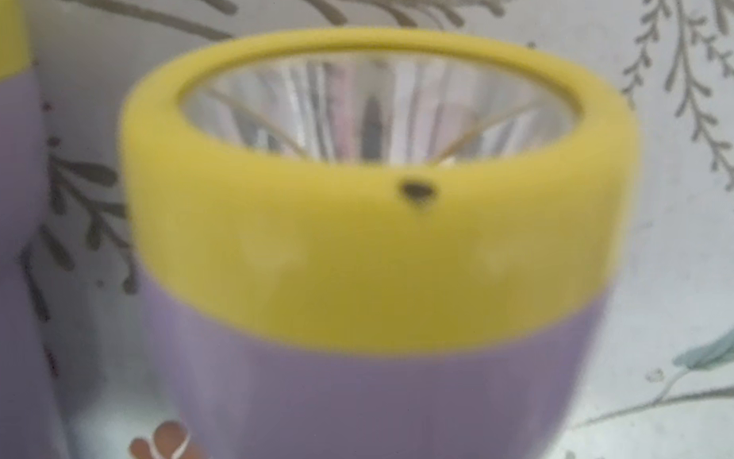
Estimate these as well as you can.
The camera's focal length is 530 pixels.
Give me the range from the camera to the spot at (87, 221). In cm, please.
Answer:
roughly 8.8 cm
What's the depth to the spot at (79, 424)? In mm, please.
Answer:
roughly 103 mm
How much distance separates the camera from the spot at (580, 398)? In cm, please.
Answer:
roughly 9.8 cm
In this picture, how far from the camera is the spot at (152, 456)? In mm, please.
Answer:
roughly 105 mm
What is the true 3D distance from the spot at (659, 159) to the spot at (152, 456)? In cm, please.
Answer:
roughly 10.2 cm
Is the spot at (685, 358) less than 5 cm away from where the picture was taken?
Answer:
no
